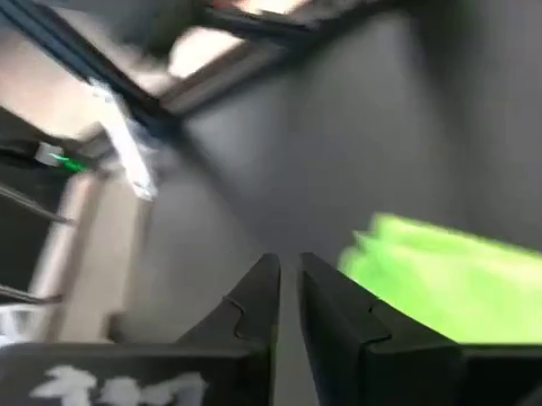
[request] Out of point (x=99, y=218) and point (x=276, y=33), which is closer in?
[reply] point (x=276, y=33)
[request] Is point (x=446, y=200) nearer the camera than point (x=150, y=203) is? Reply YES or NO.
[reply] YES.
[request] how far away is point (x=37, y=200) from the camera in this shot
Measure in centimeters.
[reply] 225.5
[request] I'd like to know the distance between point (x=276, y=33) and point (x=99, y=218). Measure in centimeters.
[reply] 32.6
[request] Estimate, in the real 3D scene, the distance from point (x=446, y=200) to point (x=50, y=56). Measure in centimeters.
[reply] 42.3
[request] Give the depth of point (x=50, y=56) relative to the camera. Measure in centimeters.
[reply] 39.3
